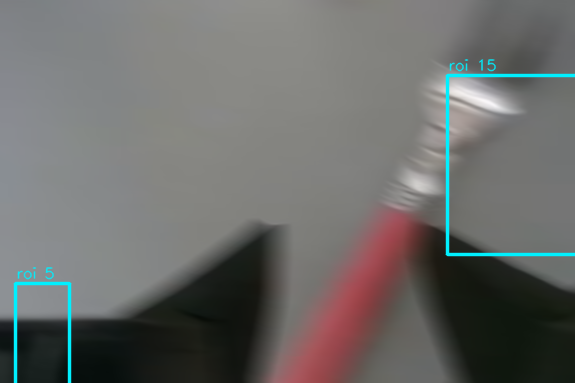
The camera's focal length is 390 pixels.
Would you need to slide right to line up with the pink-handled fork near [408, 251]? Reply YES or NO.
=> YES
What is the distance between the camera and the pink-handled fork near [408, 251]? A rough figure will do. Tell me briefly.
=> The depth of the pink-handled fork near [408, 251] is 13 centimetres.
